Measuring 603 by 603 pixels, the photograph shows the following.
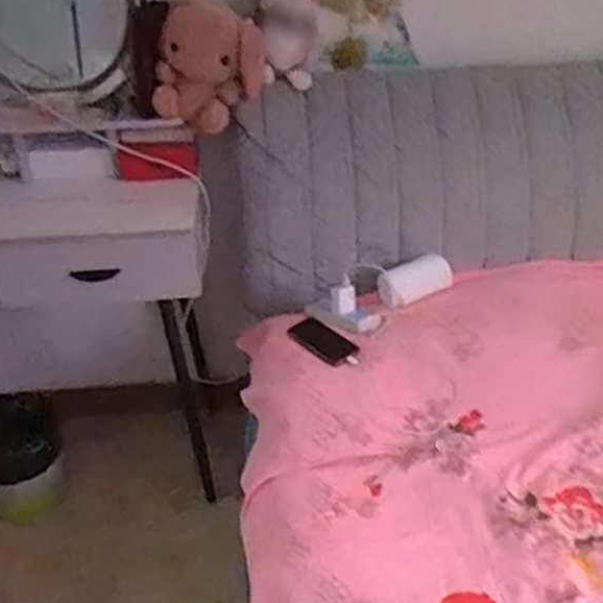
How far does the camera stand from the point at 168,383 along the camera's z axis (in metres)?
1.85

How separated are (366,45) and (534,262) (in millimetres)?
597

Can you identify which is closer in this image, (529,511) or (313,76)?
(529,511)

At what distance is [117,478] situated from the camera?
172.0cm

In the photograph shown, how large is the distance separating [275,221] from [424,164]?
0.35 m

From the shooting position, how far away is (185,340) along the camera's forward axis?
1.72 meters

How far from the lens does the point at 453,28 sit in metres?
1.63

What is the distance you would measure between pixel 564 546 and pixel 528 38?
3.662ft

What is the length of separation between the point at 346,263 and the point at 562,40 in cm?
72.3

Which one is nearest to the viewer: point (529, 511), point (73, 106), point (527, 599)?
point (527, 599)

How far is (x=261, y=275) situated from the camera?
67.82 inches

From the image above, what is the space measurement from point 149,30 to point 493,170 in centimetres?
81.2

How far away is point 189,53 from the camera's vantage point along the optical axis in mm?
1328

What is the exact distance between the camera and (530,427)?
135.3cm

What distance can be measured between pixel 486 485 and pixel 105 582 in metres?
0.83

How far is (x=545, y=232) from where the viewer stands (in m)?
1.64

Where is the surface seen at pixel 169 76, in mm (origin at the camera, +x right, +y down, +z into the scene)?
(-241, -410, 1344)

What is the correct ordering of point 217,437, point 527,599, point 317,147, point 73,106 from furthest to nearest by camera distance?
1. point 217,437
2. point 317,147
3. point 73,106
4. point 527,599

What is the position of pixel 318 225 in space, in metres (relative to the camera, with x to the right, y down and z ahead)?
(0.038, -0.165, 1.610)

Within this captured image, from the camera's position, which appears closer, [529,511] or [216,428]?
[529,511]

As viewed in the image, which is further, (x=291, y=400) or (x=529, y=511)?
(x=291, y=400)

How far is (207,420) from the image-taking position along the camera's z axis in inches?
72.11

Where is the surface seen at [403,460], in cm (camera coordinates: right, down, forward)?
(18.3, 28.6, 132.7)
